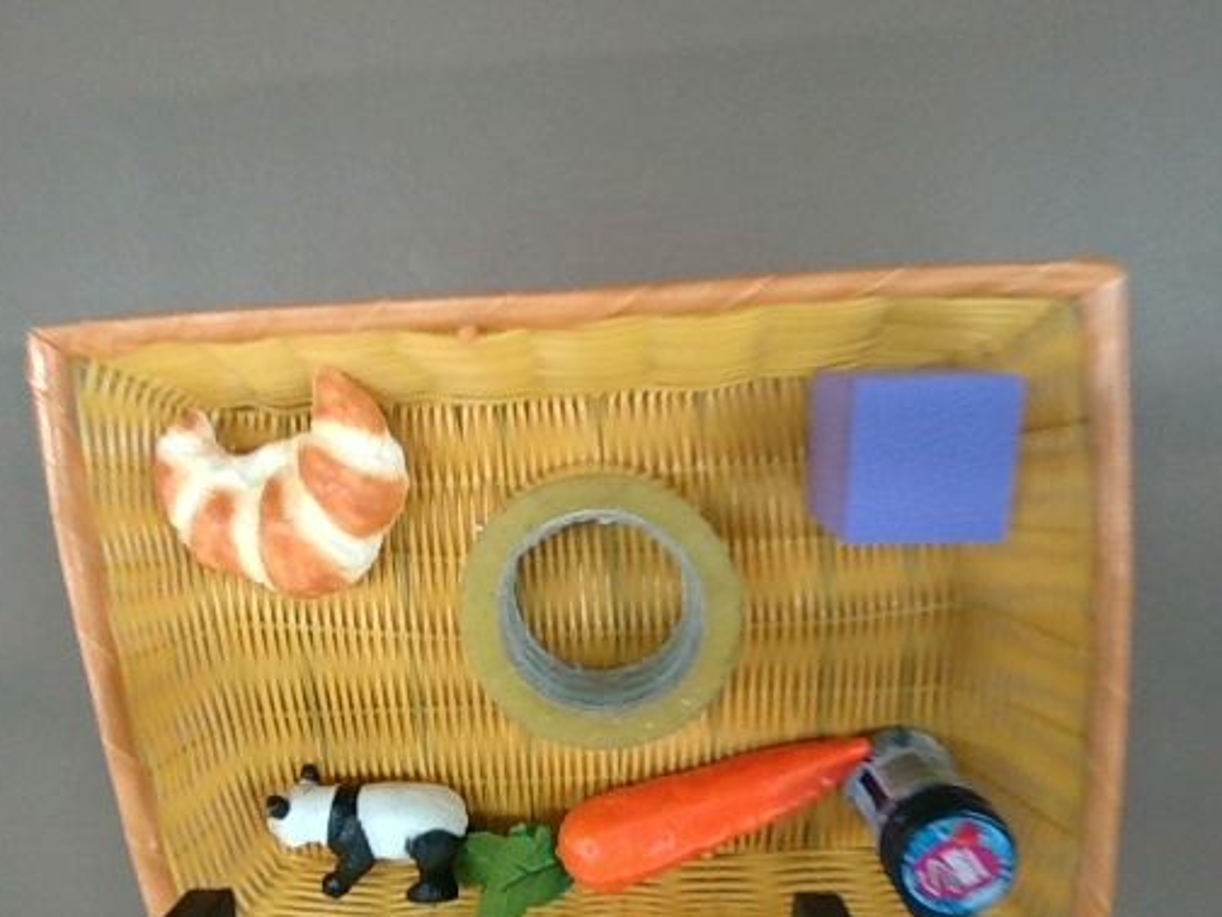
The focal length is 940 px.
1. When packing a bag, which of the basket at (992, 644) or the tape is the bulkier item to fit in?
The basket
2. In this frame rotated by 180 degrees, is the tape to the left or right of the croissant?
Left
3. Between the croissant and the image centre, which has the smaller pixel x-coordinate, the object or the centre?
The object
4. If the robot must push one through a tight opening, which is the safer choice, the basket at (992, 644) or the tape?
The tape
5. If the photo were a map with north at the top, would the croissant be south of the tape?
No
